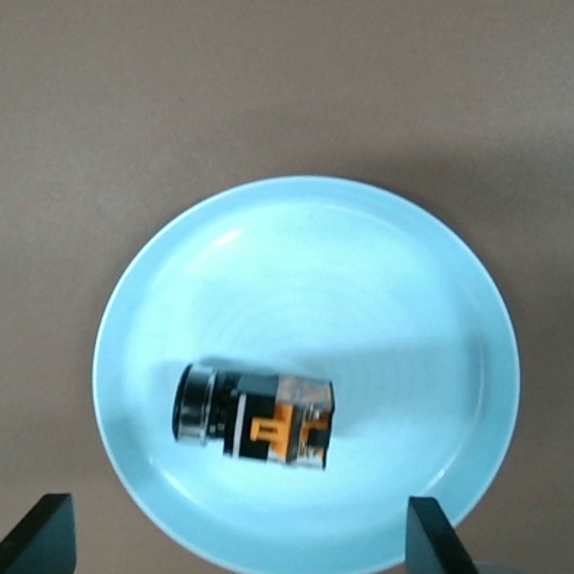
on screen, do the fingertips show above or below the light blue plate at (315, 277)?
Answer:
In the shot, the fingertips are below the light blue plate at (315, 277).
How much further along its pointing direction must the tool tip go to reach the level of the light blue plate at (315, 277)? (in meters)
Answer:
Something like 0.091 m.
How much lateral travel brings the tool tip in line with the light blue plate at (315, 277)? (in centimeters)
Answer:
Something like 2.8 cm right.
